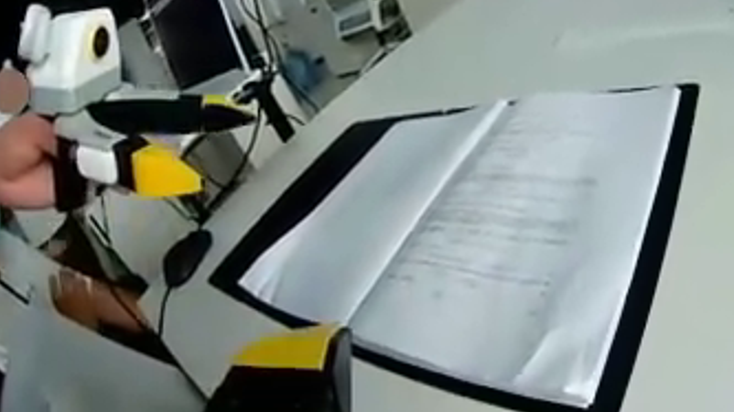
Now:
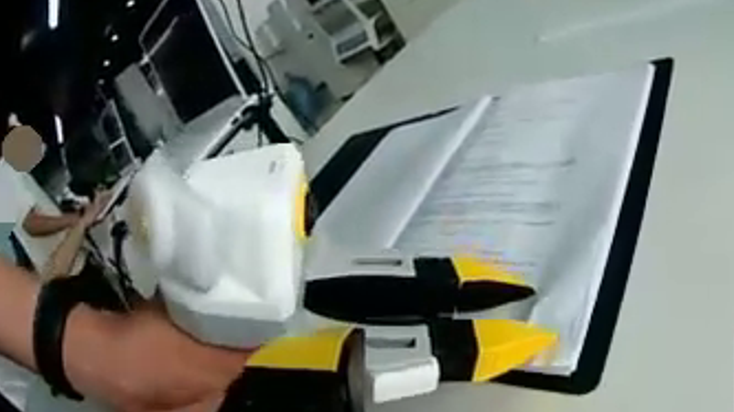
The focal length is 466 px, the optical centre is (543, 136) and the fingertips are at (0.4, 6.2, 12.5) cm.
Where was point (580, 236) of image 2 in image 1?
[599, 262]
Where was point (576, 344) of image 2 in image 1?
[593, 376]
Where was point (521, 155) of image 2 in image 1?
[537, 168]
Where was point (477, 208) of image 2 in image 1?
[489, 219]
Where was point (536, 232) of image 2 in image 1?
[552, 251]
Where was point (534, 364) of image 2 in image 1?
[548, 392]
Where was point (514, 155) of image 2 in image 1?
[530, 167]
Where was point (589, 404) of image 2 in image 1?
out of view
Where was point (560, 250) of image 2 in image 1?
[576, 274]
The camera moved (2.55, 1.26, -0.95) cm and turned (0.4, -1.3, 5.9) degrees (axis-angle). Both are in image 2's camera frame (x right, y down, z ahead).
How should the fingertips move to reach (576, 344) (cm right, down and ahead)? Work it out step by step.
Match in image 1: (593, 376)
Lens distortion: too large to triangulate
Depth ≈ 21.5 cm
Right of the camera ≈ 1.6 cm
Down from the camera ≈ 10.3 cm
From the fingertips = (right, down, depth) - fingertips = (1.6, 10.3, 21.5) - (0.4, 6.2, 12.5) = (1.2, 4.1, 9.0) cm
Between the fingers? no
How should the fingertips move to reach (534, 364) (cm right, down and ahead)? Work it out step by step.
Match in image 1: (548, 392)
Lens distortion: too large to triangulate
Depth ≈ 21.7 cm
Right of the camera ≈ -0.5 cm
Down from the camera ≈ 11.6 cm
From the fingertips = (right, down, depth) - fingertips = (-0.5, 11.6, 21.7) - (0.4, 6.2, 12.5) = (-0.9, 5.4, 9.2) cm
Between the fingers? no
